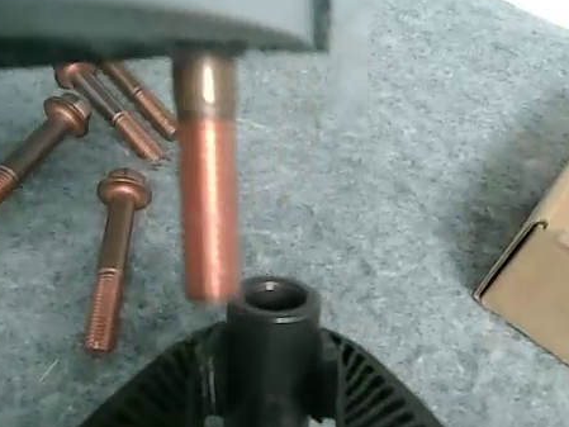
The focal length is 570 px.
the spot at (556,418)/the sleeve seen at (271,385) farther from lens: The spot at (556,418)
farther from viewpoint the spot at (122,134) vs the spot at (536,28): The spot at (536,28)
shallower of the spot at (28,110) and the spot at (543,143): The spot at (28,110)
